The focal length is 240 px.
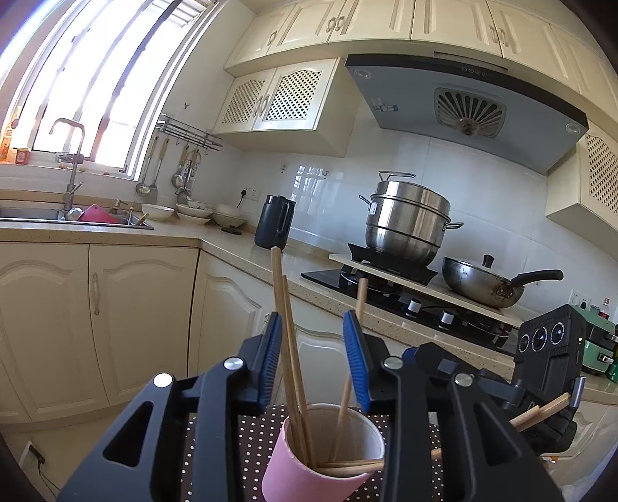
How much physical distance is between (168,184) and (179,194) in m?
0.096

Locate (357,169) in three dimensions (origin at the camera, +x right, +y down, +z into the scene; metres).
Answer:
(0.243, -0.461, 1.155)

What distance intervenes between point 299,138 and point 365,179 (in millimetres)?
390

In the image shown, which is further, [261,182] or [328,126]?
[261,182]

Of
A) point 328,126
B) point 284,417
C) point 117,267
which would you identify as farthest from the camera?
point 328,126

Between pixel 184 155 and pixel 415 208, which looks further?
pixel 184 155

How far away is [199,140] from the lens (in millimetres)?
1198

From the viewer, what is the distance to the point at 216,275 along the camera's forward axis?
790 mm

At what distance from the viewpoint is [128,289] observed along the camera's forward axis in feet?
1.985

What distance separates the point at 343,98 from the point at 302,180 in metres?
0.530

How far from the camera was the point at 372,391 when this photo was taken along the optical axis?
0.223 feet

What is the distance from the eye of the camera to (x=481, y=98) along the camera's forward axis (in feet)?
1.728

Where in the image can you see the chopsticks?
(288, 340)

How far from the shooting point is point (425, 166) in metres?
0.977

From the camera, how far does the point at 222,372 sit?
0.071 m

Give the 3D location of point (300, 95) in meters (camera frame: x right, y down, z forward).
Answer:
(-0.051, -0.777, 0.938)

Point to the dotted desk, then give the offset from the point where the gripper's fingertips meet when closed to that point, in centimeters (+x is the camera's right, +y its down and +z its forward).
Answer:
(255, 451), offset (-6.3, 18.4, 6.6)

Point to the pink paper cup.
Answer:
(325,452)

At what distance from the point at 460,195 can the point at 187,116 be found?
1512 millimetres

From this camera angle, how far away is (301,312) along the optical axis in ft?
2.032
